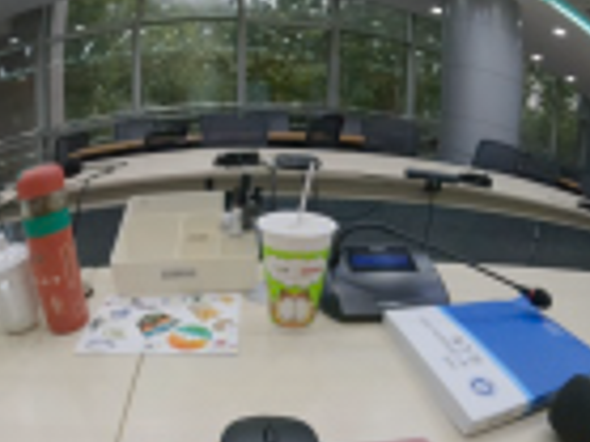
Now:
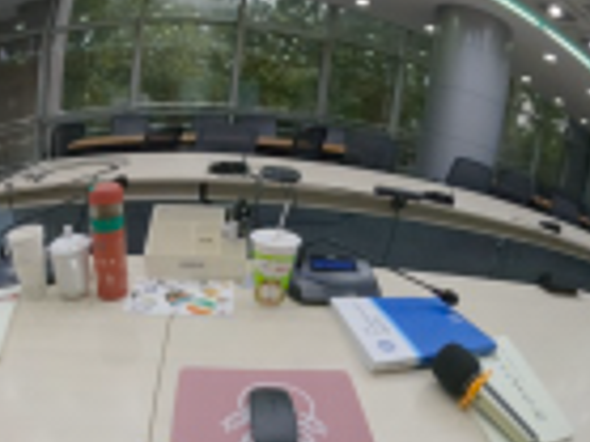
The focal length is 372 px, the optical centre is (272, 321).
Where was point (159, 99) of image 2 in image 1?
[165, 104]
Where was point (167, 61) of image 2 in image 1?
[172, 68]
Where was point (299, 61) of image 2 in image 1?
[306, 58]
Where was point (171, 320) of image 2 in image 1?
[142, 362]
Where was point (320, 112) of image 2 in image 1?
[333, 105]
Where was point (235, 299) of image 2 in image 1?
[242, 322]
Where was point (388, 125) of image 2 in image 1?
[403, 114]
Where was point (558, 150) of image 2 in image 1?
[573, 130]
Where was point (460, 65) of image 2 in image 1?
[473, 44]
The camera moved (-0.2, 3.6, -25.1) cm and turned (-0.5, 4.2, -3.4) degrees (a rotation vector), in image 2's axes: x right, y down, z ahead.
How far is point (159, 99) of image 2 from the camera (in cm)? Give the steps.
In image 1: (165, 104)
Lens distortion: too large to triangulate
Estimated depth ≈ 436.4 cm
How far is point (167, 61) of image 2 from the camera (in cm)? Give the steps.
In image 1: (172, 68)
Lens distortion: too large to triangulate
Estimated depth ≈ 406.2 cm
